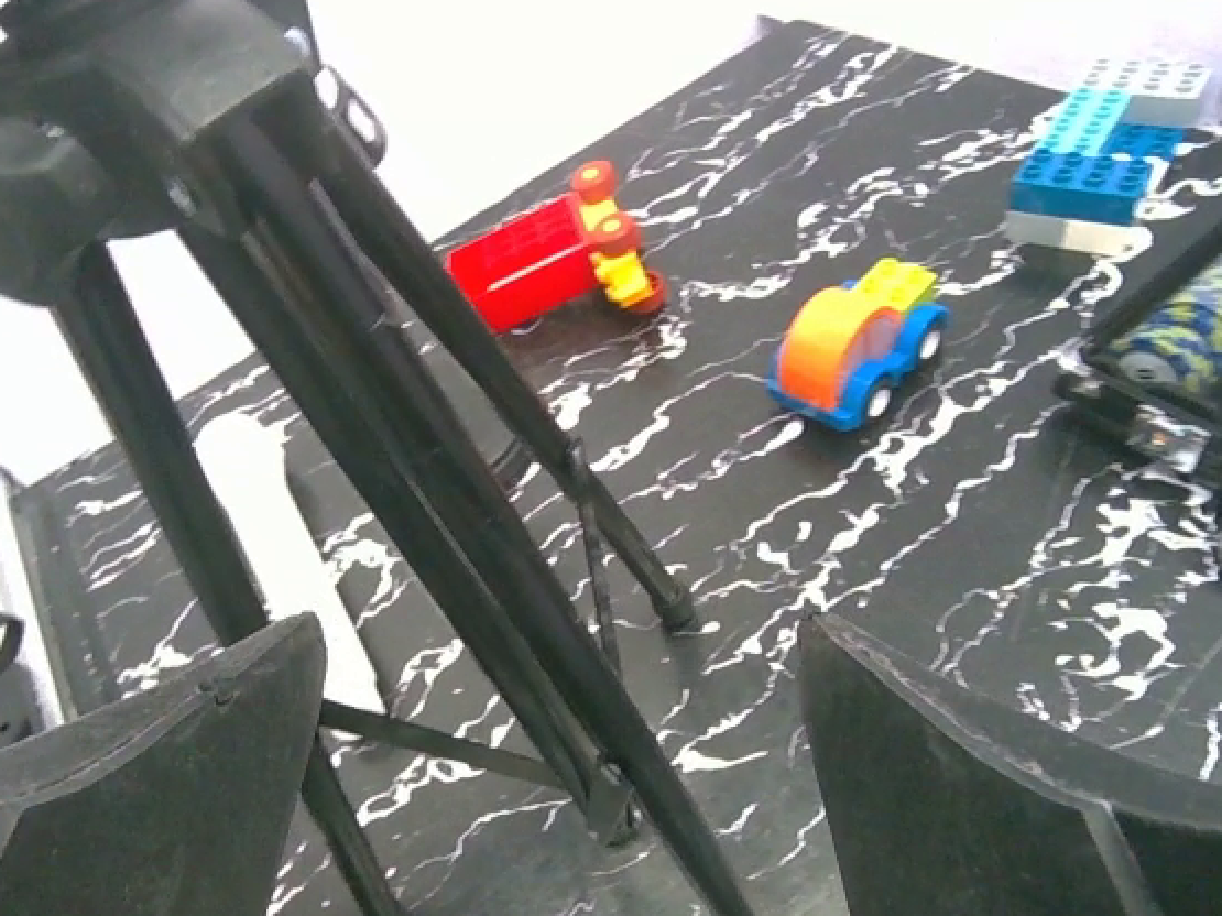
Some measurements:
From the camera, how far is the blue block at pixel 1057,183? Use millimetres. 466 mm
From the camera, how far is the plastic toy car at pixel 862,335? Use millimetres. 419 mm
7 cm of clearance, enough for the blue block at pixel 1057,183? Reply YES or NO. YES
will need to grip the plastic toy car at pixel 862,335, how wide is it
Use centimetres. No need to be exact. 6 cm
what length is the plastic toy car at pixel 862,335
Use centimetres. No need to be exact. 10 cm
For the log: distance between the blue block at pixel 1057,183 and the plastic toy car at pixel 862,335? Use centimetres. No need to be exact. 16 cm
